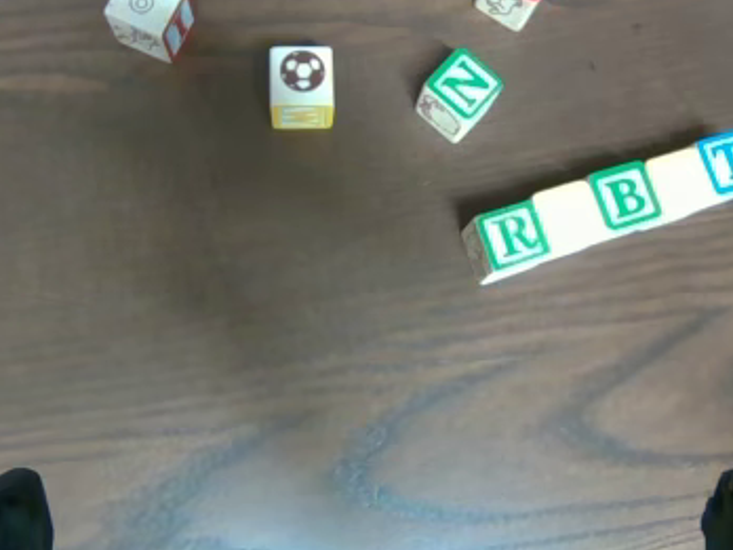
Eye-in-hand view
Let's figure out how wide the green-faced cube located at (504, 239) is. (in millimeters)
For the green-faced cube located at (504, 239), the width is 38 millimeters.
